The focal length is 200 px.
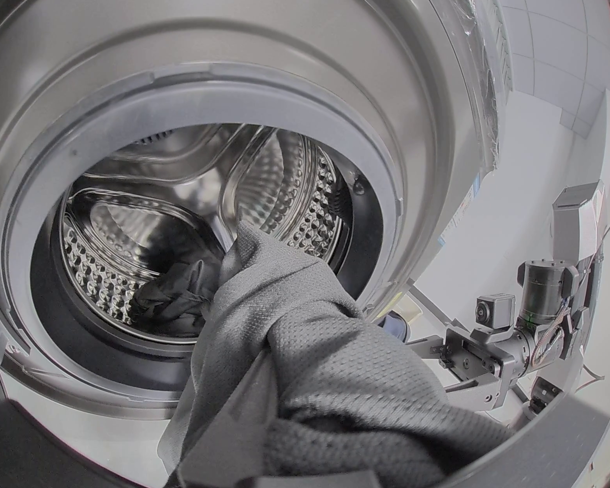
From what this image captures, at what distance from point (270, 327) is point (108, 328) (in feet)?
0.731

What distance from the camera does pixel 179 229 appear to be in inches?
14.76

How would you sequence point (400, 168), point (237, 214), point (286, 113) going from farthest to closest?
point (237, 214)
point (400, 168)
point (286, 113)

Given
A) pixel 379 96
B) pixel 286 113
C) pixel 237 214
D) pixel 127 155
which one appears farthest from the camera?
pixel 237 214

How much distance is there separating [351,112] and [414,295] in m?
2.657

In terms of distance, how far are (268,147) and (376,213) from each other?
11.42 inches

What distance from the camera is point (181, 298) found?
0.308 m

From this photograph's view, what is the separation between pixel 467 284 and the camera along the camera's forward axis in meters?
1.869

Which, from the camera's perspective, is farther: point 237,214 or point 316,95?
point 237,214

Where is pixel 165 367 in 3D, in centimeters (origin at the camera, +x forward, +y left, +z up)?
(19.6, 17.2, -15.8)

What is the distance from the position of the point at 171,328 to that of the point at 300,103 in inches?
14.85

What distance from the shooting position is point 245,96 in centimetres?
6.2

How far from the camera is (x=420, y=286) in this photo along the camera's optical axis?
223.4 cm

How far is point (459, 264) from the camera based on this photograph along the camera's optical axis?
1.938 meters

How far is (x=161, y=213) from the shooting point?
0.322m

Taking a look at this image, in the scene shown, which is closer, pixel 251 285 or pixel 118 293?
pixel 251 285

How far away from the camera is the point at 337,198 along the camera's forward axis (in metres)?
0.205

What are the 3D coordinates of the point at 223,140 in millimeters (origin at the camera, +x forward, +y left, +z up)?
(302, 135, 177)

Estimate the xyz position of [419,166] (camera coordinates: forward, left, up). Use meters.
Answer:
(0.154, -0.098, 0.064)

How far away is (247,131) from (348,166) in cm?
27.8

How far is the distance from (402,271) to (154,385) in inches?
13.29

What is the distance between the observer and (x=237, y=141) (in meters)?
0.317

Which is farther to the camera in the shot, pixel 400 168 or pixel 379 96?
pixel 400 168
